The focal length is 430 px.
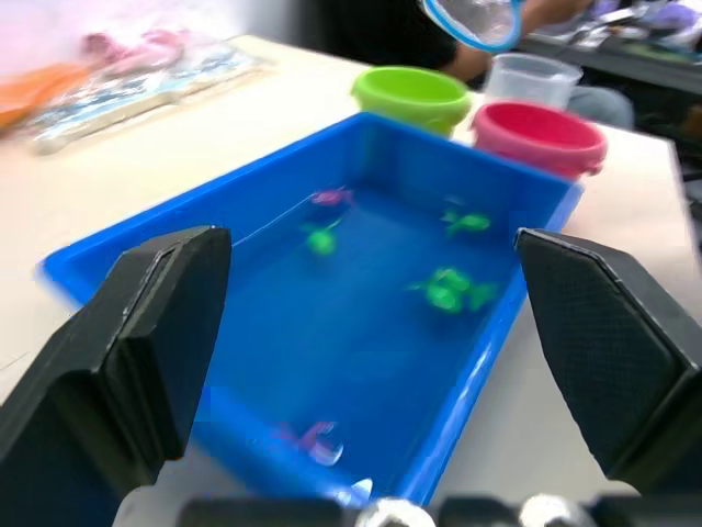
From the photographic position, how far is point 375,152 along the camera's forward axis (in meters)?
0.370

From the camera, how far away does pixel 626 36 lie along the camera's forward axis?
1026 millimetres

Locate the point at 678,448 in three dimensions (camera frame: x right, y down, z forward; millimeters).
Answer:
(45, 26, 58)

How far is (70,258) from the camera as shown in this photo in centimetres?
19.6

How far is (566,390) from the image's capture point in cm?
8.0

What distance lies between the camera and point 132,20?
2.254 ft

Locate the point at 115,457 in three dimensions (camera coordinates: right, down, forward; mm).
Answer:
(-33, 28, 61)

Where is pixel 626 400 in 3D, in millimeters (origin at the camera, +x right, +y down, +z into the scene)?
(42, 21, 64)

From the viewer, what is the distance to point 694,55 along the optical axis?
0.960 m

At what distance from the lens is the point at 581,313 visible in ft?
0.241

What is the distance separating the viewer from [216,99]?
586 millimetres

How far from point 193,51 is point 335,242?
19.23 inches

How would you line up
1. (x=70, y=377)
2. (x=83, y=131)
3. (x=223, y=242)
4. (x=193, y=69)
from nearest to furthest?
1. (x=70, y=377)
2. (x=223, y=242)
3. (x=83, y=131)
4. (x=193, y=69)

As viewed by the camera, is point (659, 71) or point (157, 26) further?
point (659, 71)

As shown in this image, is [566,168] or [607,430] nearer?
[607,430]

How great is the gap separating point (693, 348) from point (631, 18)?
1.378 metres

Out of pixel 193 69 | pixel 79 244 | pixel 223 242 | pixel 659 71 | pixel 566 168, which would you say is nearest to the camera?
pixel 223 242

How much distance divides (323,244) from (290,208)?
0.144 feet

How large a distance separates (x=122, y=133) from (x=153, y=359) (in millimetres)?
505

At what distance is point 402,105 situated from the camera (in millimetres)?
348

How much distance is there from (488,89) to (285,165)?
1.084ft

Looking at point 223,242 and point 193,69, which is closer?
point 223,242

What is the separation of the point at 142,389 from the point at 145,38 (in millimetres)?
695
